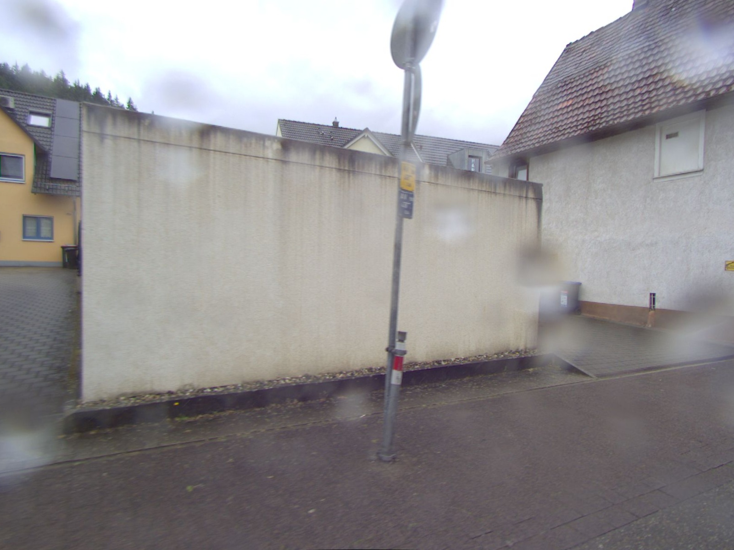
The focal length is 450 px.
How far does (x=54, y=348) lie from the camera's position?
6157mm

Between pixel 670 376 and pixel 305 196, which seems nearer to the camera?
pixel 305 196

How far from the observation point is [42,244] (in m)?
21.8

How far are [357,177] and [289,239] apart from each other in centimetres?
107

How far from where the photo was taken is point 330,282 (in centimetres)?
508

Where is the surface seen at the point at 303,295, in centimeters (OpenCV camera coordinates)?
(-69, 22, 489)

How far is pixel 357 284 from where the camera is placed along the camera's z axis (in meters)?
5.24

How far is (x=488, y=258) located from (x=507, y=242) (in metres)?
0.46

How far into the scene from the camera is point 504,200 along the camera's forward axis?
21.3 ft

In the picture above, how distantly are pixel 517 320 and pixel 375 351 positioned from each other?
2.54 m

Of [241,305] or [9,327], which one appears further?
[9,327]

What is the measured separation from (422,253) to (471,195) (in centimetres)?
112

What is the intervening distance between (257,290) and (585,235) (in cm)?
1108

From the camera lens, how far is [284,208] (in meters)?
4.73

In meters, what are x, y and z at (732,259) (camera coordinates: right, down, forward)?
(7.73, -0.32, 9.56)

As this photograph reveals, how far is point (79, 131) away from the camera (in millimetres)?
3806

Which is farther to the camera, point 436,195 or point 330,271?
point 436,195

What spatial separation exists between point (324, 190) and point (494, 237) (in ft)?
8.93

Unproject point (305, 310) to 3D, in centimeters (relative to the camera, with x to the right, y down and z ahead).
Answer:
(-66, 37, 490)

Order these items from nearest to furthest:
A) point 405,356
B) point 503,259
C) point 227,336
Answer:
point 227,336, point 405,356, point 503,259

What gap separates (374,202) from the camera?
17.3 feet

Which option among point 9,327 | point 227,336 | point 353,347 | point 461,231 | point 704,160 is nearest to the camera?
point 227,336

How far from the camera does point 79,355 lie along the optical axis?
527cm
